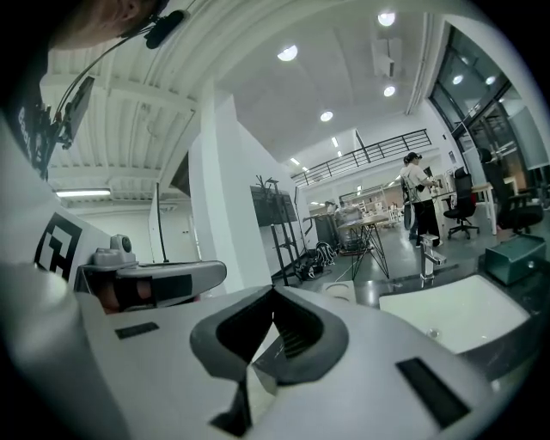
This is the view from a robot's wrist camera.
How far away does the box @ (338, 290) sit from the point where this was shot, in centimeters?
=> 39.4 cm
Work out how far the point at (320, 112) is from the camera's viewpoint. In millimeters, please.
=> 4140 mm
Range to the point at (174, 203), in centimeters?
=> 291.7 cm
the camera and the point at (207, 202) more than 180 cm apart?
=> no
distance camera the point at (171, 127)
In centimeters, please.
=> 123.9 cm
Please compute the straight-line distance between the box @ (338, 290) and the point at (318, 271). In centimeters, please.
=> 184.0 cm
